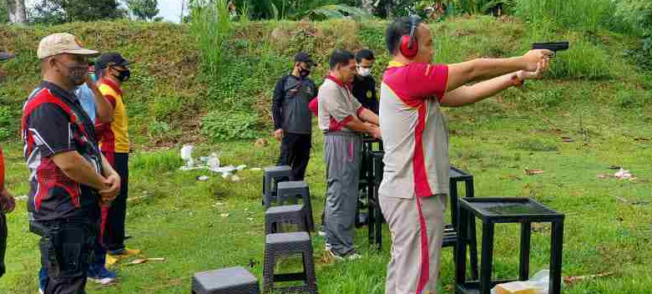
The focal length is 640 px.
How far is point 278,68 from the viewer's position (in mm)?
14238

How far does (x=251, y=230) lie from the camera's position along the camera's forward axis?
272 inches

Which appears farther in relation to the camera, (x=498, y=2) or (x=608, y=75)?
(x=498, y=2)

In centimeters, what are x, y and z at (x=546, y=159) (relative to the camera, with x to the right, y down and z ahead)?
(337, 20, 952)

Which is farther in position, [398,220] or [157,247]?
[157,247]

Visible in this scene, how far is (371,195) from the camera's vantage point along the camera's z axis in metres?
6.25

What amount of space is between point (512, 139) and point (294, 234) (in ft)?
24.2

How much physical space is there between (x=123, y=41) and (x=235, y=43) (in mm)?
2441

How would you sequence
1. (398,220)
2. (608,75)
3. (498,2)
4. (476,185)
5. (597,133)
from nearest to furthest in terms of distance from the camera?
(398,220) → (476,185) → (597,133) → (608,75) → (498,2)

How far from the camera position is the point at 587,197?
7.00 metres

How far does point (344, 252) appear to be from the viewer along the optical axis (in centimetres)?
558

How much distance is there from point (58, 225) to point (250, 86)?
1058 cm

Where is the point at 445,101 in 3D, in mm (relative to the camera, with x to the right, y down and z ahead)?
(652, -248, 3449)

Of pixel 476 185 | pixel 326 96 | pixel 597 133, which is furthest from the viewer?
pixel 597 133

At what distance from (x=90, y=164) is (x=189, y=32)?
475 inches

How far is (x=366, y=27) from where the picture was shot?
15.5 metres

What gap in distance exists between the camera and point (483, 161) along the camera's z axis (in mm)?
9614

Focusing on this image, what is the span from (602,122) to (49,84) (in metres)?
11.0

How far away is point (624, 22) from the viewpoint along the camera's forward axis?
15769 millimetres

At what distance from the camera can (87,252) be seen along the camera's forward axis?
11.4 ft

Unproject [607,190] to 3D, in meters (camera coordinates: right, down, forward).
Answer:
(3.38, 0.53, 7.40)

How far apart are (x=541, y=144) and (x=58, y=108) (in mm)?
8726
